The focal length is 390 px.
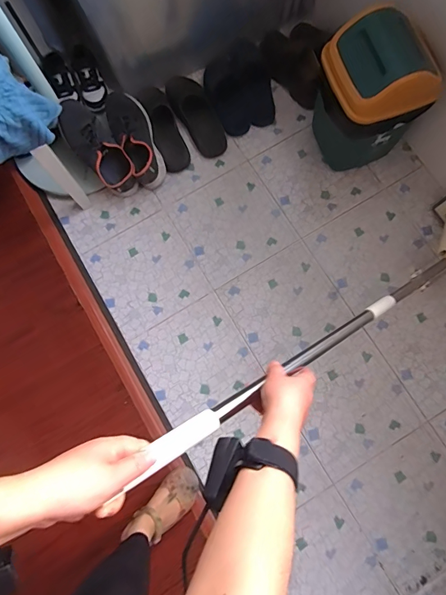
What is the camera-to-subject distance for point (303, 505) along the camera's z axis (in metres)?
1.011

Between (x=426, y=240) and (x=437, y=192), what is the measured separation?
171 millimetres

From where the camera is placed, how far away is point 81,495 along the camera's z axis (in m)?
0.322

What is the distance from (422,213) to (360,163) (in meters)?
0.246

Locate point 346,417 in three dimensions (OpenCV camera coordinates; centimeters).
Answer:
(33.6, 32.7, 105.4)

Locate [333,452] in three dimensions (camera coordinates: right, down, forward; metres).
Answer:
(0.296, 0.414, 1.031)

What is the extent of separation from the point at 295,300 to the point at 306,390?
2.260 ft

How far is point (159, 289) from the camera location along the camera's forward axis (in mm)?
1154

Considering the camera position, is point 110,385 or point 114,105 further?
point 114,105

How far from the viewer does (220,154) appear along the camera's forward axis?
125.1cm

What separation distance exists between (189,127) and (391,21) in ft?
2.079

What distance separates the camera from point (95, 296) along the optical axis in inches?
45.65

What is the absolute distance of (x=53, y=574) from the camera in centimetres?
97.1

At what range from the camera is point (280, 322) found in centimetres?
111.8

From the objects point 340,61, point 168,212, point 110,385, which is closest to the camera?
point 340,61

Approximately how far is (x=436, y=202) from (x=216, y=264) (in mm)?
703

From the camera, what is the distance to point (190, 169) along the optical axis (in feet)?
4.038

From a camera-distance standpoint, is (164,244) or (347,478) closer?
(347,478)

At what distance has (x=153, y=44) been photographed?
115.5 centimetres

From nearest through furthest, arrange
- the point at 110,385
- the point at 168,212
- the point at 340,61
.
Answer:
the point at 340,61
the point at 110,385
the point at 168,212

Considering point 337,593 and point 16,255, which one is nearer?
point 337,593

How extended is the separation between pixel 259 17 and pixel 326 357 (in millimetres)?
1088

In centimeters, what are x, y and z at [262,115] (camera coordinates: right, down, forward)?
(12.9, -60.4, 127.2)
